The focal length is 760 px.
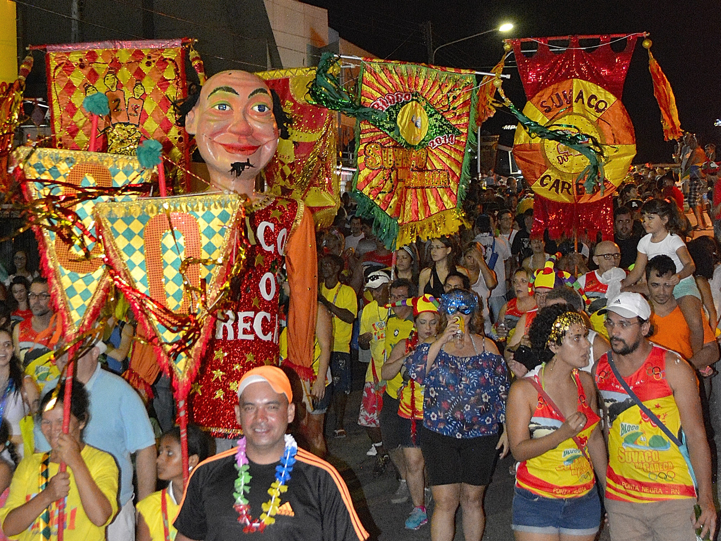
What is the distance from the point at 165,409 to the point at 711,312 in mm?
4665

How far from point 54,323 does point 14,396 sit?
18.9 inches

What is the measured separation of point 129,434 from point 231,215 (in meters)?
1.52

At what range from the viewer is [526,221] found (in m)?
11.3

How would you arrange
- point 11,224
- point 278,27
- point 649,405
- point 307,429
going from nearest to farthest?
point 649,405 → point 307,429 → point 11,224 → point 278,27

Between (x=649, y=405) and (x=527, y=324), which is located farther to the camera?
(x=527, y=324)

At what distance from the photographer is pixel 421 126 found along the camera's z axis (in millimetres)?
6383

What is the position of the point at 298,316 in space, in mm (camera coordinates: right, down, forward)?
(-329, 245, 4043)

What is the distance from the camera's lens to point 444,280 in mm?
7336

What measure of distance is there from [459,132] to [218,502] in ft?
15.1

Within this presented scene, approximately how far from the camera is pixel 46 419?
130 inches

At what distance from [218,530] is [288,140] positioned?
5592 millimetres

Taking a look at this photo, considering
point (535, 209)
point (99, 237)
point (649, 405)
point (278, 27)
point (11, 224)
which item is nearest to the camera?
point (99, 237)

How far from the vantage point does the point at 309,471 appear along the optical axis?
8.66ft

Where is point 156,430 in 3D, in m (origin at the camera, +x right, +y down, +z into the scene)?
(-1.31, 1.03, 4.89)

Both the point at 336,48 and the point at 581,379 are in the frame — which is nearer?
the point at 581,379

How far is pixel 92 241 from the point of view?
3.08 metres

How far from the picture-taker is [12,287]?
7555mm

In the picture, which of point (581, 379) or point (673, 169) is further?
point (673, 169)

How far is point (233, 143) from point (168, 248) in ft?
3.08

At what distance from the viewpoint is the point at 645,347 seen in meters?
3.99

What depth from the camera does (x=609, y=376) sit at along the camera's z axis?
13.4ft

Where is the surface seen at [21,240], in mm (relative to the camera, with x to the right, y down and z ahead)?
(-5171, -459, 11586)
